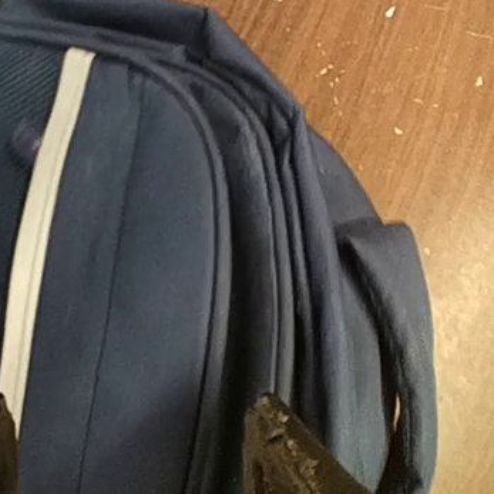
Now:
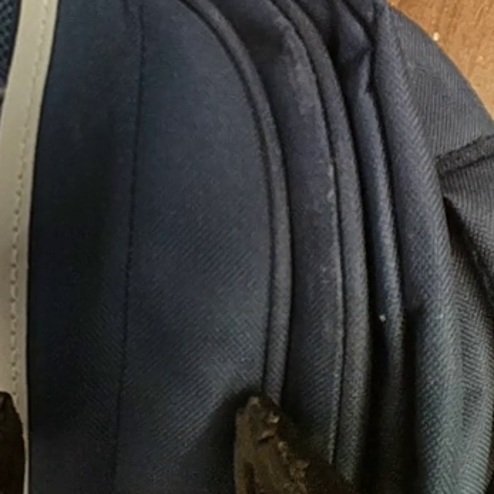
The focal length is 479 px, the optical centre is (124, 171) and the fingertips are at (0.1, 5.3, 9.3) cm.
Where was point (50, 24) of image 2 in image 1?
[79, 98]
